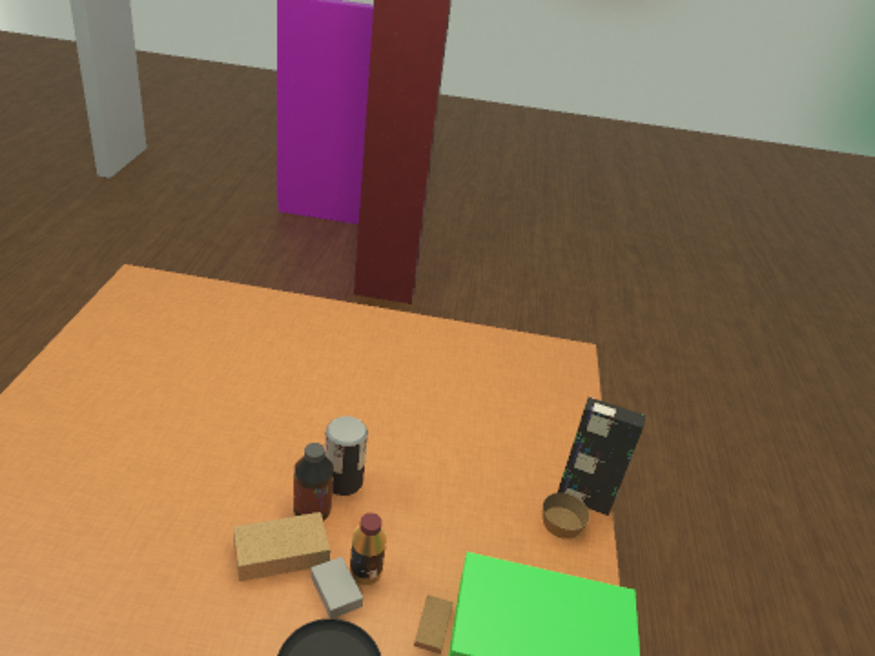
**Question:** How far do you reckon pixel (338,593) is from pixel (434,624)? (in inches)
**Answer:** 6

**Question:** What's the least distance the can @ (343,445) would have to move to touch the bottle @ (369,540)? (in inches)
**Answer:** 5

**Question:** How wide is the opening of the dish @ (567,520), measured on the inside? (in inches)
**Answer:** 3

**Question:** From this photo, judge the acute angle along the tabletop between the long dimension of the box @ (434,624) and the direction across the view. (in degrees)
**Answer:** 77

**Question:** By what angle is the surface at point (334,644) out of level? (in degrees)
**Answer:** 0

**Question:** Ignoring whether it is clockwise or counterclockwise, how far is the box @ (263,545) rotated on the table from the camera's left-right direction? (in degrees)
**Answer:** 19

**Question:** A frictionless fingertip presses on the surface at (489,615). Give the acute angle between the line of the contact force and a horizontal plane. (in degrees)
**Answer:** 90

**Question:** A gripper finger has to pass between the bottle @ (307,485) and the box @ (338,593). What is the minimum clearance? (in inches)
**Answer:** 3

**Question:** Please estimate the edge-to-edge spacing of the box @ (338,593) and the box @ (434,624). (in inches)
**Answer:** 3

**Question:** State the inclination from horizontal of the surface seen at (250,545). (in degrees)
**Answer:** 0

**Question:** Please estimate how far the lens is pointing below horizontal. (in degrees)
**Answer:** 35

